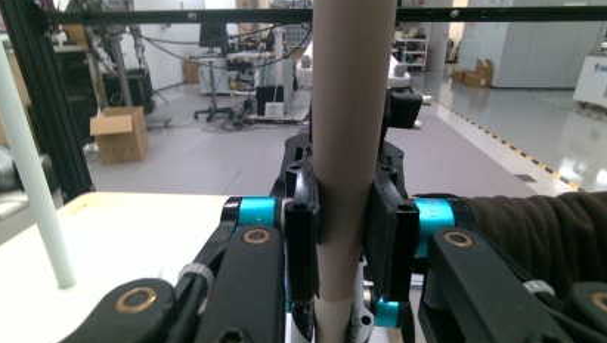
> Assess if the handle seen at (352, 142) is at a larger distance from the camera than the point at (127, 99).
No
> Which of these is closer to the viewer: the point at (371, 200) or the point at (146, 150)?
The point at (371, 200)
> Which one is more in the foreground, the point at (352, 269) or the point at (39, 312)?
The point at (352, 269)
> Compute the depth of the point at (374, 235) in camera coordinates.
8.7 centimeters
